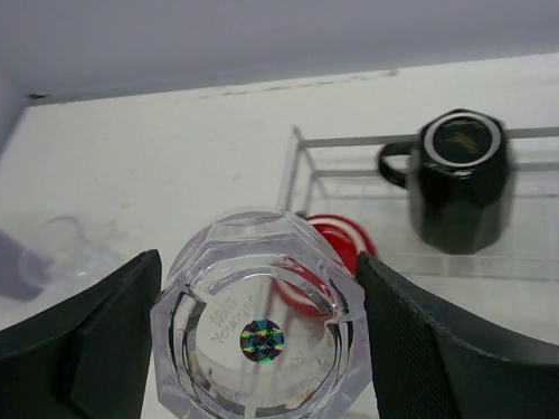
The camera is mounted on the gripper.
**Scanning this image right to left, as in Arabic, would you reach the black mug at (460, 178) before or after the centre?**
Before.

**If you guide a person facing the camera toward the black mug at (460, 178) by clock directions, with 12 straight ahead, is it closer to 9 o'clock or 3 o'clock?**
9 o'clock.

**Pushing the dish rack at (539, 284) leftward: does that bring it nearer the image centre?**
Yes.

